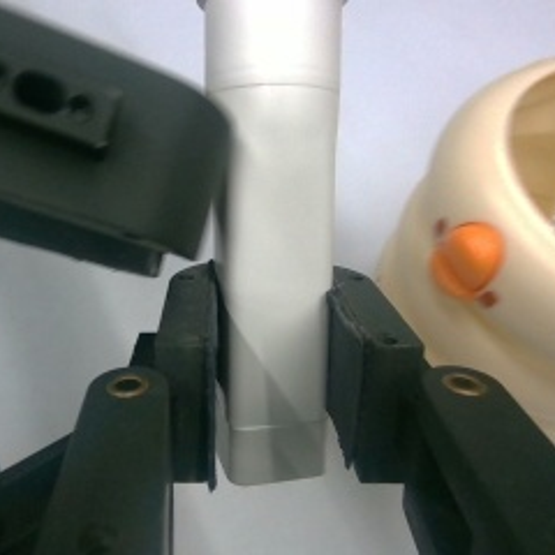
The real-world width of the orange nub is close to 0.6in.
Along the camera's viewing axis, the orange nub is 4.8in out.
